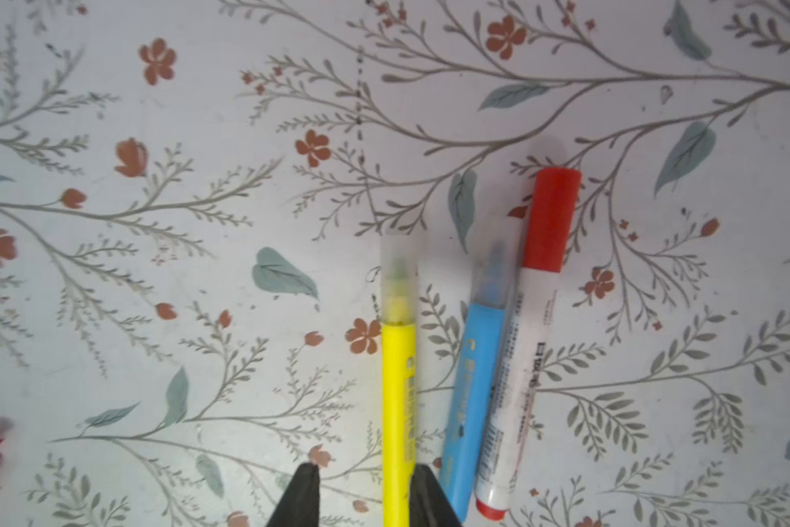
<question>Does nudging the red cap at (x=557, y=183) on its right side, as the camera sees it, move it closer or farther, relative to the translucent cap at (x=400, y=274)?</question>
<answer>closer</answer>
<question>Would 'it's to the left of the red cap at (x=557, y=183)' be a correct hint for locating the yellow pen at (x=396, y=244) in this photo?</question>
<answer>yes</answer>
